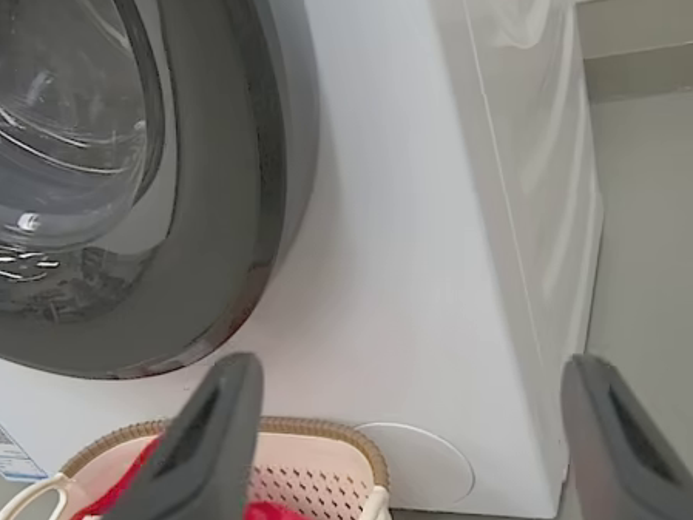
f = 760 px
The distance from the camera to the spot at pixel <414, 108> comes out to 408 mm.
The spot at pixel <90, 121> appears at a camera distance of 531 mm.
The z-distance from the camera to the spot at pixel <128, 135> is 519 mm.
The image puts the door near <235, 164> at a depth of 406 mm.
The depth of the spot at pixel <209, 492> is 85 mm.
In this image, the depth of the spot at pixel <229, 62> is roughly 368 mm.
